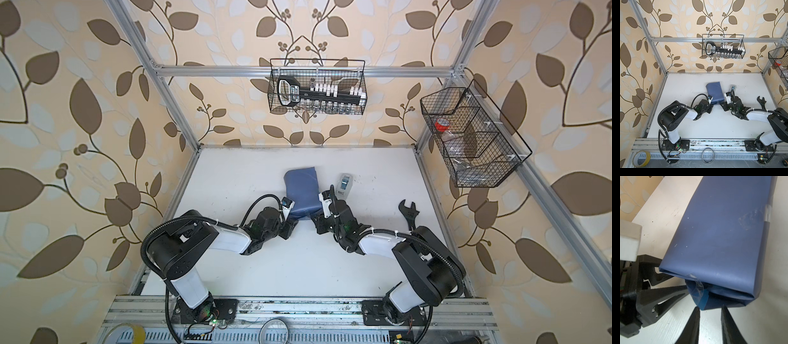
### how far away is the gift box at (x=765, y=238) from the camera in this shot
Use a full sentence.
From the viewpoint of this photo, the gift box at (x=765, y=238) is 3.7 inches away.

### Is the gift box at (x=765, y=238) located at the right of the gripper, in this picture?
yep

